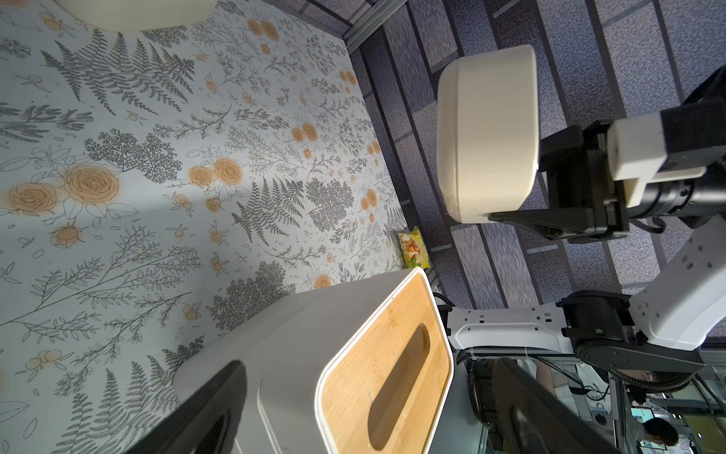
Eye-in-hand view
Q: relative position of the light wood slotted lid wrt fingertips in gripper coords
Measure in inches.
A: 0.6 inches right, 3.7 inches down and 2.5 inches forward.
Q: Are you pointing at the cream container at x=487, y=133 closely enough that the miss is under 2 inches? Answer yes or no.
A: No.
Q: From the fingertips, how far forward (along the gripper axis) is the cream container (inches)?
A: 5.4 inches.
